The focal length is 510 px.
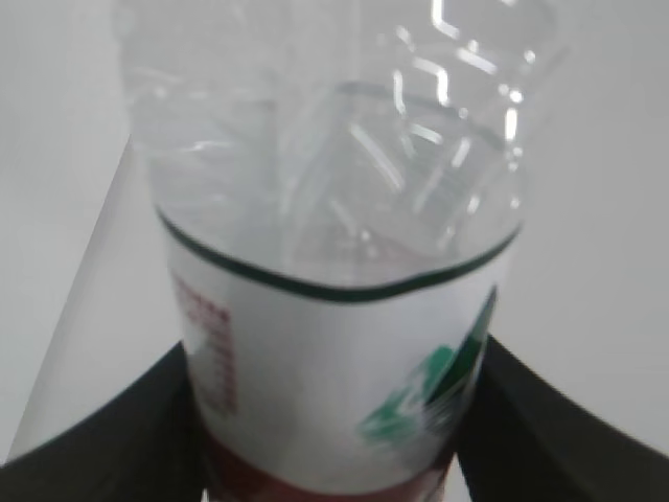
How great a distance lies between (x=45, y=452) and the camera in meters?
0.070

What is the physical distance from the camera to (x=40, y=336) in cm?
43.3

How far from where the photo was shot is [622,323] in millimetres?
406

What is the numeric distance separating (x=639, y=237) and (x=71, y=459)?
1.452 ft

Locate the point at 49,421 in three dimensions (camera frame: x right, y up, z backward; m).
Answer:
(-0.240, -0.159, -0.432)

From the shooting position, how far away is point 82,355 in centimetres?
45.6

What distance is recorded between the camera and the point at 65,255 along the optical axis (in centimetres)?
45.9

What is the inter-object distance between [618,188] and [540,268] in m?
0.088

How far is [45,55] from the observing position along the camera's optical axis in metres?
0.409

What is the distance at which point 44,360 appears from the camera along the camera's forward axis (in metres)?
0.443

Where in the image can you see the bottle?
(336, 261)

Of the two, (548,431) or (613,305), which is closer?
(548,431)

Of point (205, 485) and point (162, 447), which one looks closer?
point (162, 447)

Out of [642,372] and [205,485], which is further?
[642,372]

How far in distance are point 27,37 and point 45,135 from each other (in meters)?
0.075

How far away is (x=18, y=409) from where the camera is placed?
0.414 meters

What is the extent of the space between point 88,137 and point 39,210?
3.61 inches

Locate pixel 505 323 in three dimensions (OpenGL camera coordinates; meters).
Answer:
(0.137, -0.075, -0.420)
